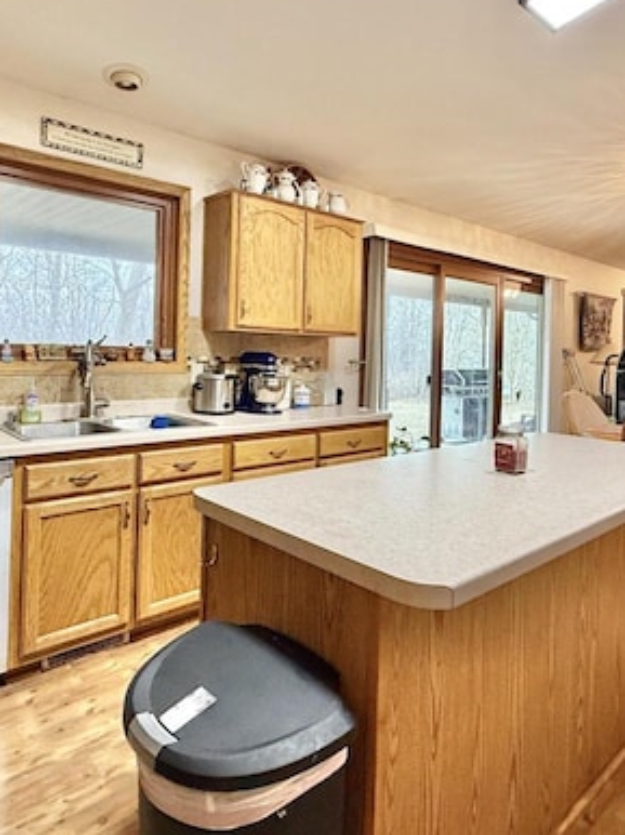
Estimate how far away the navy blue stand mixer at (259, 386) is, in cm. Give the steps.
Edges: (262, 351), (263, 414)
Real size ≈ 34.4 cm
Apparent size = √((263 − 262)² + (414 − 351)²) = 63 px
Focal length ≈ 590 px
Depth = focal length × real size ÷ apparent size = 590 × 34.4 ÷ 63 = 322.2 cm
